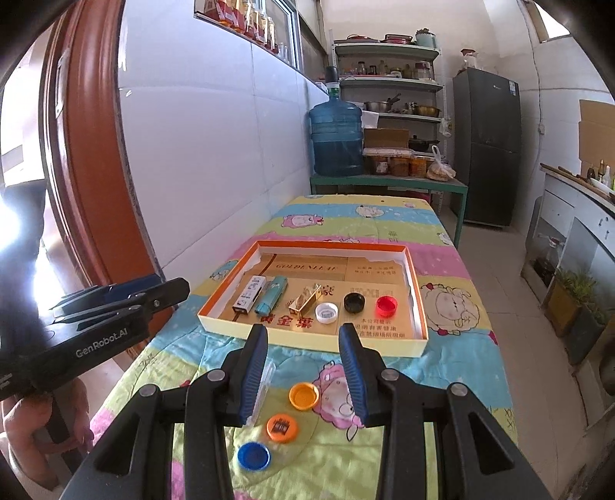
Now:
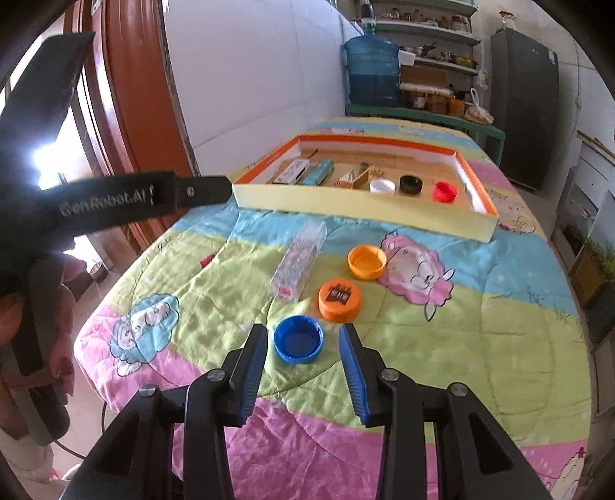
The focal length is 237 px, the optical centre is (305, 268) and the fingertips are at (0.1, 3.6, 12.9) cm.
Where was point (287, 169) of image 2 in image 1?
[245, 290]
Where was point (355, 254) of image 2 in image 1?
[295, 390]
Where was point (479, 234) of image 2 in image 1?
[411, 352]
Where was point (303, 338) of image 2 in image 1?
[257, 456]
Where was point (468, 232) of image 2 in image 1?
[400, 352]
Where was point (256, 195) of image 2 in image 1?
[218, 326]
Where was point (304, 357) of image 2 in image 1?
[259, 467]
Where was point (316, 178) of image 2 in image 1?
[269, 304]
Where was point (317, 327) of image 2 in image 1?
[266, 450]
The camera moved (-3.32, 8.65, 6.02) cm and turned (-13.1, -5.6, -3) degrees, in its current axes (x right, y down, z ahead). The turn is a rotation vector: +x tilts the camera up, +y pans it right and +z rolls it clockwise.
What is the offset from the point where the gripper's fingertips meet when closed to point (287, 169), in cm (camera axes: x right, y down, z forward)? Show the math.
In image 1: (245, 290)
Lens distortion: too large to triangulate
Depth ≈ 31.9 cm
Right of the camera ≈ -2.5 cm
Down from the camera ≈ -14.3 cm
Offset = (right, down, depth) - fingertips = (-2.5, -14.3, 31.9) - (0.1, 3.6, 12.9) = (-2.6, -17.9, 19.0) cm
If I closed now, would that point be between the fingertips? no
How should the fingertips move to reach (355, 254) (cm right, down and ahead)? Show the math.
In image 1: (295, 390)
Lens distortion: too large to triangulate
Depth ≈ 19.1 cm
Right of the camera = (x - centre x) * depth / focal length = (355 - 305) * 19.1 / 237 = 4.0 cm
Down from the camera = (y - centre y) * depth / focal length = (254 - 268) * 19.1 / 237 = -1.1 cm
Offset = (right, down, depth) - fingertips = (4.0, -1.1, 19.1) - (0.1, 3.6, 12.9) = (3.9, -4.7, 6.2) cm
If I closed now, would that point be between the fingertips? no
